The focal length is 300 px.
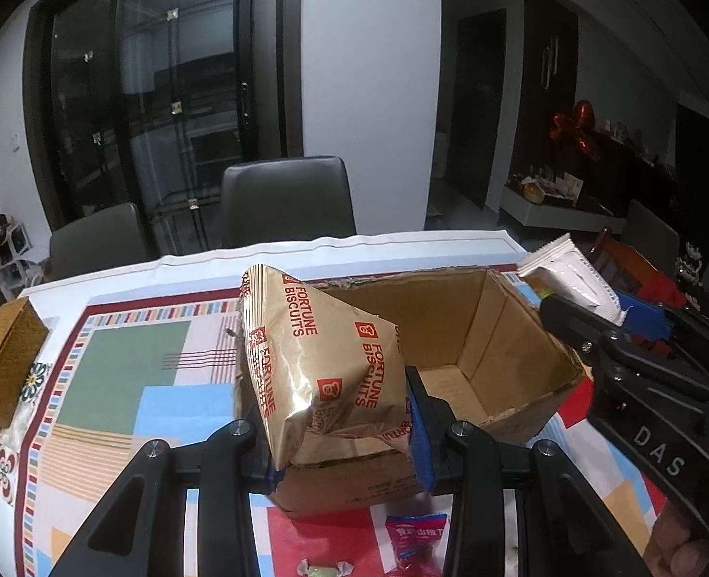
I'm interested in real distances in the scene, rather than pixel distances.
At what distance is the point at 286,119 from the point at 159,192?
0.758 m

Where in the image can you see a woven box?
(5,361)

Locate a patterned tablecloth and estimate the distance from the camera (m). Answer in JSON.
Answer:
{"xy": [115, 371], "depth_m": 0.313}

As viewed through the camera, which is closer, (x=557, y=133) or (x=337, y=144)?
(x=337, y=144)

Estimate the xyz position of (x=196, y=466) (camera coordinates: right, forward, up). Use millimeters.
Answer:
(-44, 62, -49)

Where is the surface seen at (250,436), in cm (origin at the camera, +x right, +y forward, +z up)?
(-2.9, 7.1, -4.1)

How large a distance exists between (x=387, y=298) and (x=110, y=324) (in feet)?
1.576

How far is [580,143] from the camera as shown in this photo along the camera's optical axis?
167.2cm

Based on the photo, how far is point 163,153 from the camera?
1092 mm

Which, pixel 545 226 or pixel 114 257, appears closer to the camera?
pixel 114 257

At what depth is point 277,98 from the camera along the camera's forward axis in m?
1.046

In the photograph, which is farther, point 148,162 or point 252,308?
point 148,162

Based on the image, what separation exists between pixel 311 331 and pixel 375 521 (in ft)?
0.771

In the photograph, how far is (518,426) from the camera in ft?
0.511

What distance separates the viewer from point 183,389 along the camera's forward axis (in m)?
0.308

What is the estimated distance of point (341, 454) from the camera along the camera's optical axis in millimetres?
252

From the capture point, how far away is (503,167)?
217.2 centimetres

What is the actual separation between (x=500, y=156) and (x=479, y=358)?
8.355 feet

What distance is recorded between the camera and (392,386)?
0.274 ft
